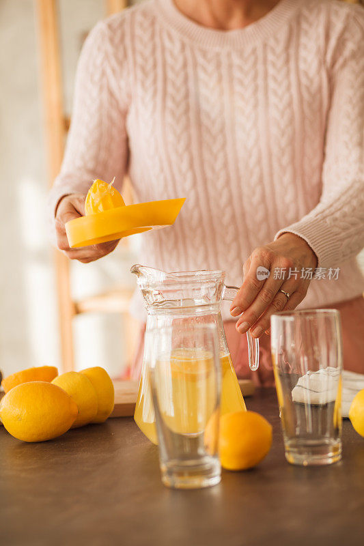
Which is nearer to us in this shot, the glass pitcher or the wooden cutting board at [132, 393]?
glass pitcher
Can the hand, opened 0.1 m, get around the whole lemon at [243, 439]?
Yes.
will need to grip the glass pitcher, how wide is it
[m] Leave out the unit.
0.130
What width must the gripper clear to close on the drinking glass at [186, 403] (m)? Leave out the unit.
0.068
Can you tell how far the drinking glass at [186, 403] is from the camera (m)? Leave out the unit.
0.970
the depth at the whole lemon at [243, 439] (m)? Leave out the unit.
0.991
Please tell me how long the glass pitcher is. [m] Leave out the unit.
0.202
